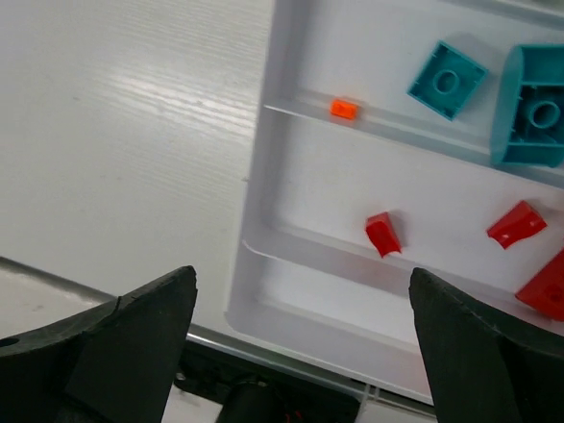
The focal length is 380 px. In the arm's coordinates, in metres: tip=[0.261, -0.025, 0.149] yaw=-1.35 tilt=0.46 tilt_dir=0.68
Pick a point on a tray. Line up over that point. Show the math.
Tray: pixel (314, 292)
Going straight down, the gripper lands at: (350, 170)
Gap right in the image ≈ -0.027 m
Gap up in the image ≈ -0.112 m
Image right, in the arm's axes = (cos(yaw), sin(yaw)) = (cos(-1.35), sin(-1.35)) = (0.219, -0.976)
Image up, in the arm's axes = (-sin(yaw), cos(yaw)) = (0.976, 0.219)
Move = gap right * image right + gap up * image up = -0.027 * (0.219, -0.976) + (-0.112) * (0.976, 0.219) = (-0.115, 0.002) m
New position = tip + move = (0.261, -0.025) + (-0.115, 0.002) = (0.146, -0.023) m
Distance to move = sqrt((-0.115)^2 + 0.002^2) = 0.115 m
Already lined up (within 0.02 m)? 0.115 >= 0.02, so no
